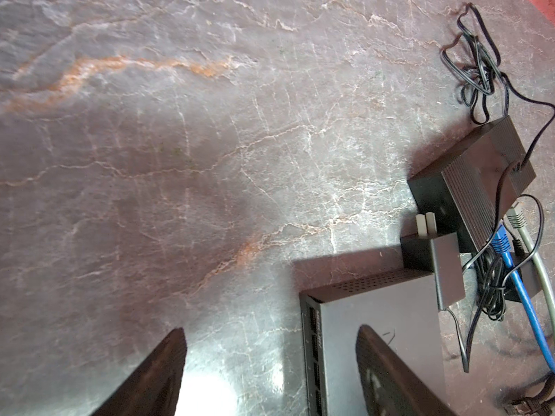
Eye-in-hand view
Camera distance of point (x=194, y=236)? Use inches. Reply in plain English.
Seen from the camera, point (x=194, y=236) lies at a depth of 5 in.
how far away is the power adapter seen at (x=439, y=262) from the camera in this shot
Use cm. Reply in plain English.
In this image, the depth of the power adapter seen at (x=439, y=262) is roughly 17 cm.
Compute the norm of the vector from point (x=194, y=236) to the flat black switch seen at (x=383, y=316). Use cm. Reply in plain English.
Point (x=194, y=236) and the flat black switch seen at (x=383, y=316) are 12 cm apart.
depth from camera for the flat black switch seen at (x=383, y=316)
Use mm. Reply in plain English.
In camera coordinates, the flat black switch seen at (x=383, y=316) has a depth of 145 mm.
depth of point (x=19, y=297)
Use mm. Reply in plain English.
The camera sees point (x=19, y=297) at a depth of 91 mm.
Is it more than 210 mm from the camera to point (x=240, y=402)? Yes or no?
no
